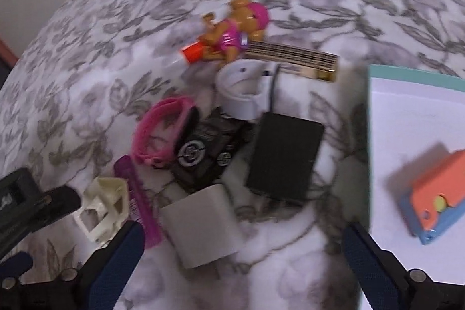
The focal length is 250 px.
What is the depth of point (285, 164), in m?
0.144
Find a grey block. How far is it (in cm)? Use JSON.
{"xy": [202, 229], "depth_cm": 13.8}
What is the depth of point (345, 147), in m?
0.167
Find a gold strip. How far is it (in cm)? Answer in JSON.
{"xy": [293, 58], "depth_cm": 19.1}
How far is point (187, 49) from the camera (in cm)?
21.8
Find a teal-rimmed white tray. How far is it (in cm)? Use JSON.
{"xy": [435, 149], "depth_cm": 14.5}
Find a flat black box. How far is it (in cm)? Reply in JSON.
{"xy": [283, 161], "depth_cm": 14.5}
